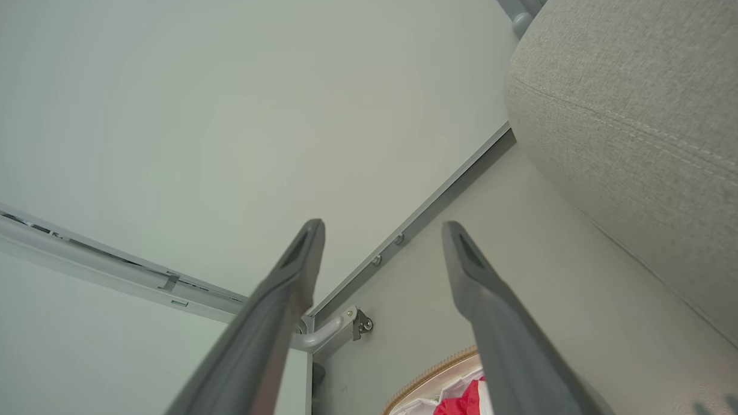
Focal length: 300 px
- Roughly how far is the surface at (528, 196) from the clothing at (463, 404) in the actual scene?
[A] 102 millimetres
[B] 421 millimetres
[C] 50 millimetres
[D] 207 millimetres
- B
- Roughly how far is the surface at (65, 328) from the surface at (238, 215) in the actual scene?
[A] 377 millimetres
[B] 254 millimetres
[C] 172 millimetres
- A
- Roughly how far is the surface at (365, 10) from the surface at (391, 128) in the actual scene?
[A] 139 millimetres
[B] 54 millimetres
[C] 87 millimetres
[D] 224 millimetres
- D
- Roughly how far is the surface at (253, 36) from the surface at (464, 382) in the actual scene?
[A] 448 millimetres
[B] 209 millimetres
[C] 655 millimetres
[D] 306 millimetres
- C
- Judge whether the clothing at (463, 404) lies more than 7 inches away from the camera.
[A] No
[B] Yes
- B
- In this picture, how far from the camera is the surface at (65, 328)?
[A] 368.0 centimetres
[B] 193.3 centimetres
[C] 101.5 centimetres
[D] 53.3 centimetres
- D
